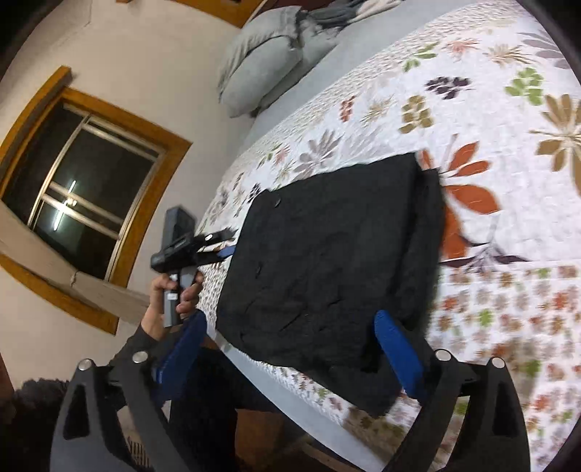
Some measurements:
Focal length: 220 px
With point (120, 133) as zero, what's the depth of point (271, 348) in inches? -44.7 in
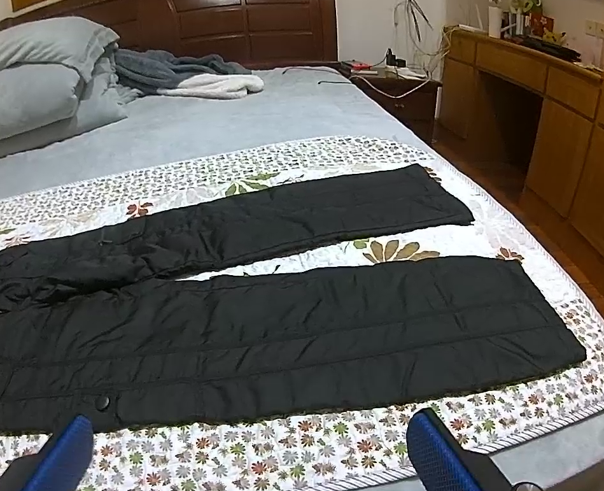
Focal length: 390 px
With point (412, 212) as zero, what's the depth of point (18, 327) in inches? -8.6 in
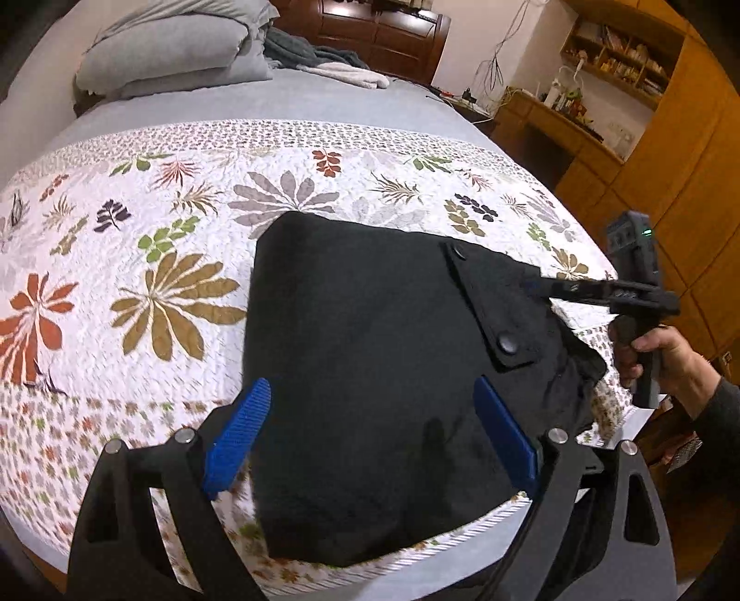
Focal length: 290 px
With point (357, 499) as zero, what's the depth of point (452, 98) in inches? 54.9 in
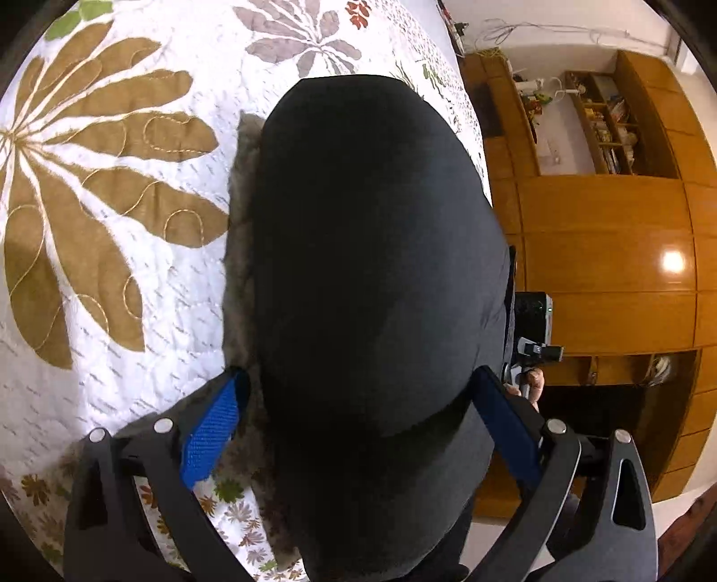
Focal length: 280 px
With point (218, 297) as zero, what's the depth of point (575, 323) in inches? 48.9 in
